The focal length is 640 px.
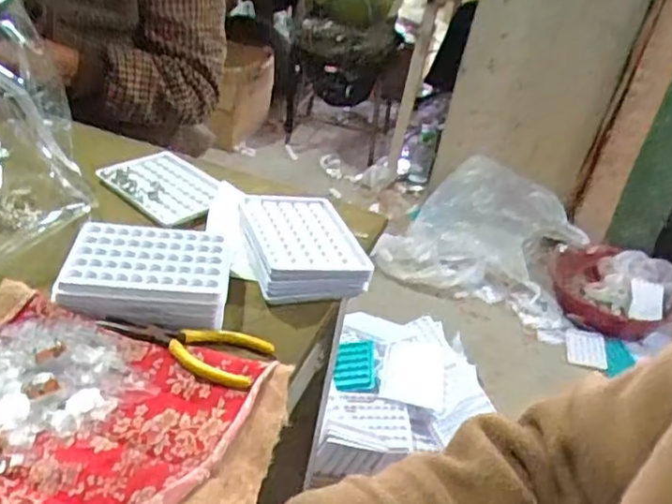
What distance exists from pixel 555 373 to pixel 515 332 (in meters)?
0.162

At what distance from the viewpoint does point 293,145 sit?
8.318ft

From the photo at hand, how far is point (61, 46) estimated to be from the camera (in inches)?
34.38

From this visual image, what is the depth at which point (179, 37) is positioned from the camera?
93.1 cm

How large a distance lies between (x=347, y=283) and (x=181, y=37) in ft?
1.857

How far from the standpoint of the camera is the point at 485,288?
6.284ft

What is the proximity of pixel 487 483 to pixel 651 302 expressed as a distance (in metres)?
1.700

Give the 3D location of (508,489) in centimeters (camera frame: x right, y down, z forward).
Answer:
(7.6, 10.5, 28.8)

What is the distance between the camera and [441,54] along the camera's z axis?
2.750 metres

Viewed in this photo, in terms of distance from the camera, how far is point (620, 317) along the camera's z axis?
5.872 ft

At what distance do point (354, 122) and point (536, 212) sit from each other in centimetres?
107.4

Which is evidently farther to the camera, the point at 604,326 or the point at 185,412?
the point at 604,326

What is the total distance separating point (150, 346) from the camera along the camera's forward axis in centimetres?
45.7

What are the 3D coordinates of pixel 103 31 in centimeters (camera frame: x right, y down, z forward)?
(-31.2, -29.7, 84.7)

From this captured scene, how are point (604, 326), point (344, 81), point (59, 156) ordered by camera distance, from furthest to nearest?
point (344, 81), point (604, 326), point (59, 156)

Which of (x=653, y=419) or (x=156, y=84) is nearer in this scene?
(x=653, y=419)

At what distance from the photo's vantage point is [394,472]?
29.0cm

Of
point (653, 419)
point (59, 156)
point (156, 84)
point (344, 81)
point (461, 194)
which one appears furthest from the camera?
point (344, 81)

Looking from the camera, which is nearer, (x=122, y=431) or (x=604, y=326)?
(x=122, y=431)

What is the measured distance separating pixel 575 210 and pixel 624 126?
12.61 inches

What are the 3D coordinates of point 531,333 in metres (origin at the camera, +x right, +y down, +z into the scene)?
(0.528, 0.222, 1.771)

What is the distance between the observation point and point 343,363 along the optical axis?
1004 mm

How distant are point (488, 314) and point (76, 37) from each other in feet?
4.425
